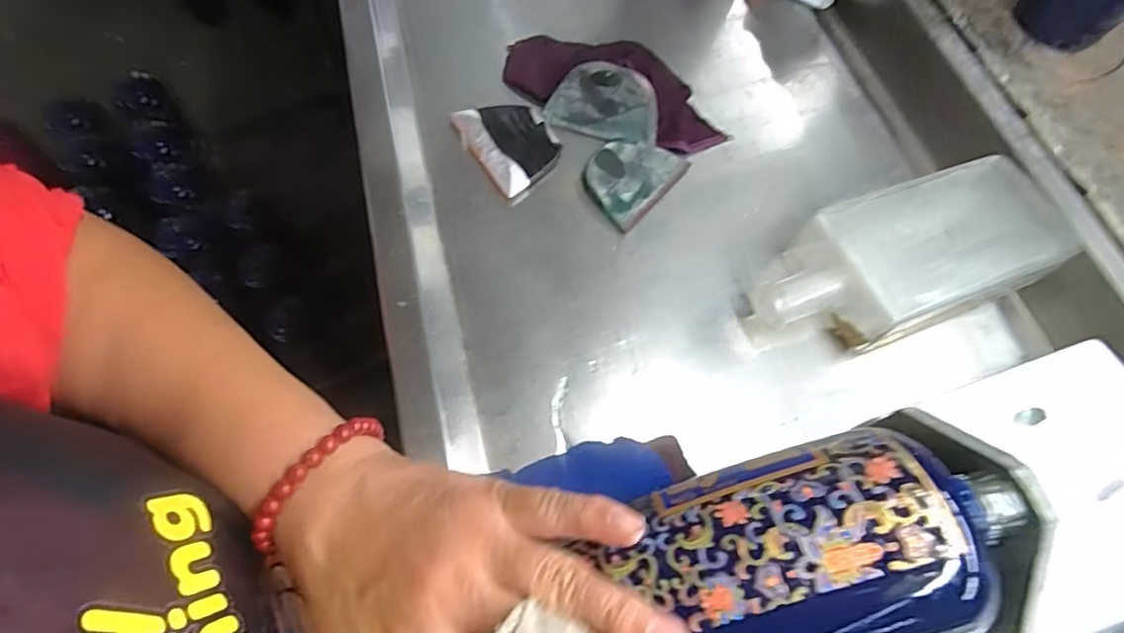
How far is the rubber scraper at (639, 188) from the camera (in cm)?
44.5
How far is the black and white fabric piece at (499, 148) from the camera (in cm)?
44.8
